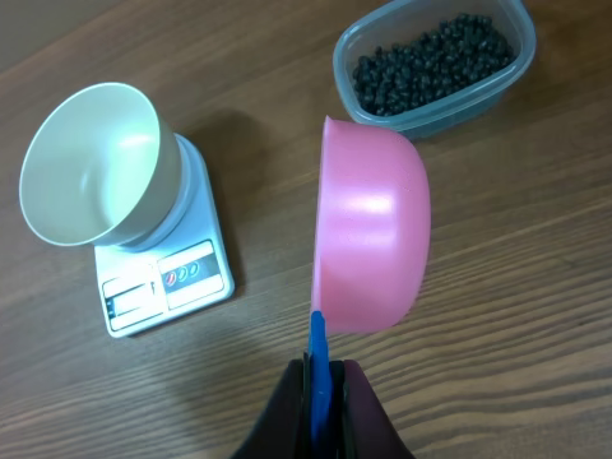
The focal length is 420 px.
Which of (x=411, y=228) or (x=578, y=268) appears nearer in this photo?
(x=411, y=228)

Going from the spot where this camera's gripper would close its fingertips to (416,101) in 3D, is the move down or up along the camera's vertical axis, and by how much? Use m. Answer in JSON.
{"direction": "up", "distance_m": 0.145}

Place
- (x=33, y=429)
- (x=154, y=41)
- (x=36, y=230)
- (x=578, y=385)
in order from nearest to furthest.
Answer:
(x=578, y=385), (x=36, y=230), (x=33, y=429), (x=154, y=41)

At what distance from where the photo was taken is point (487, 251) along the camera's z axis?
355 millimetres

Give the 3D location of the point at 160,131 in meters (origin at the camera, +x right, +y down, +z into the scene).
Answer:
(-0.131, -0.088, 0.378)

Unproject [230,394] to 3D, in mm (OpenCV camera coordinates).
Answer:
(-73, 160, 404)

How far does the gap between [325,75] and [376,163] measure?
1.244ft

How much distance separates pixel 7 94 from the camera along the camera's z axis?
0.644 metres

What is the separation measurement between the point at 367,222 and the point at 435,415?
11.60 inches

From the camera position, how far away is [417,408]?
0.344 m

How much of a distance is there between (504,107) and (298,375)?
382mm

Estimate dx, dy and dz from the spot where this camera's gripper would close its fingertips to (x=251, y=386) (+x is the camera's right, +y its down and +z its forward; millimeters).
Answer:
(-56, 116, 303)

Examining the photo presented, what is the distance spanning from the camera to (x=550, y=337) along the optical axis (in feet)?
1.060

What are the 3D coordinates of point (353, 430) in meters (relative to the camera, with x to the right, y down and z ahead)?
(0.007, 0.031, 0.063)

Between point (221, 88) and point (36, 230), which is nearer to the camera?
point (36, 230)

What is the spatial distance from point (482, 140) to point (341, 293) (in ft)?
1.086

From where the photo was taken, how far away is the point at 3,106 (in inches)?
25.17

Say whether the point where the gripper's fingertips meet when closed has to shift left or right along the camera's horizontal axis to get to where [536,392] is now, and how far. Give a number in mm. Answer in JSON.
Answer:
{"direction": "right", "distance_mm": 178}

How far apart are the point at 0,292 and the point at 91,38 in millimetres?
373

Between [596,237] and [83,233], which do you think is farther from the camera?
[83,233]

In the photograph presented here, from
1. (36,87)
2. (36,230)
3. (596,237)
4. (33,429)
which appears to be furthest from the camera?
(36,87)

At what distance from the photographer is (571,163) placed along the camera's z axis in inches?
13.73

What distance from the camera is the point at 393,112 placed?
35.6 cm

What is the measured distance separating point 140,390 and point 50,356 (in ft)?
0.445

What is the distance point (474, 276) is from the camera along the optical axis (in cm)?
35.4

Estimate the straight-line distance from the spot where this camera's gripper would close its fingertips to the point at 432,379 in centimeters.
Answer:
28.7

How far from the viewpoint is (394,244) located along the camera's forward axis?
4.19 inches
